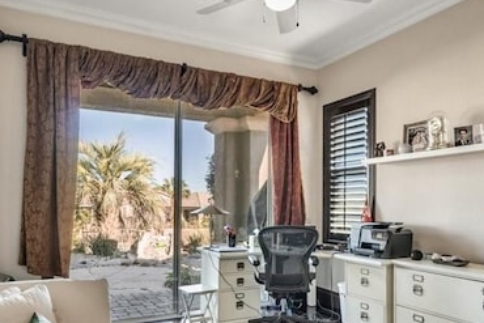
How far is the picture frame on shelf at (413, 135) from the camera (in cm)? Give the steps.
Edge pixels: (415, 122), (415, 150)
Actual span ≈ 26.0 cm
Span in the image = 150 - 122 = 28 px
Focal length ≈ 410 px
Distance from the camera = focal length * actual span / span in the image = 410 * 26.0 / 28 = 380.7 cm
